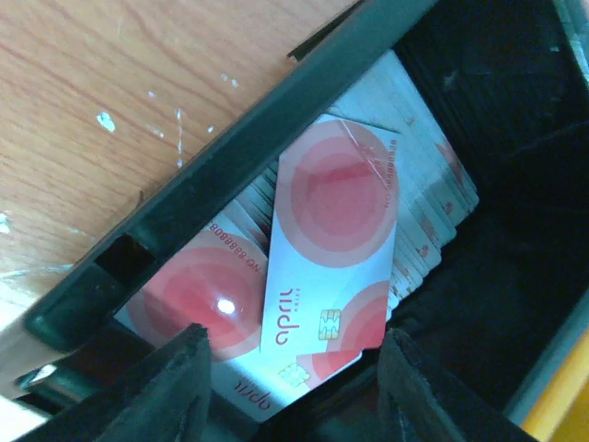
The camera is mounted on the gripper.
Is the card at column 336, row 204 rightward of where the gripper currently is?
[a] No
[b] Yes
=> b
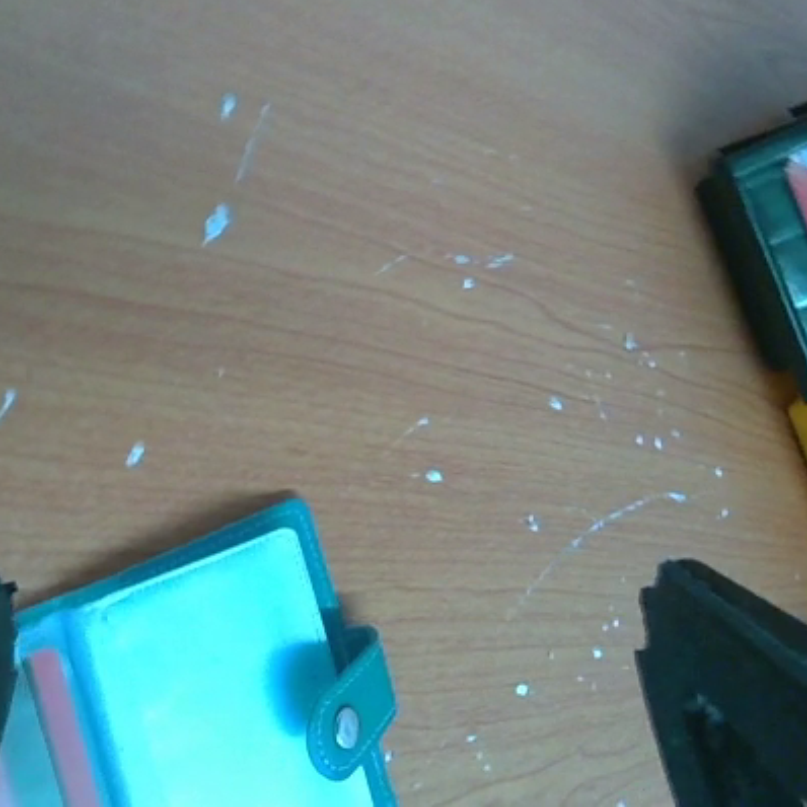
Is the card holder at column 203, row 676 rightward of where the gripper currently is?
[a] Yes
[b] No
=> b
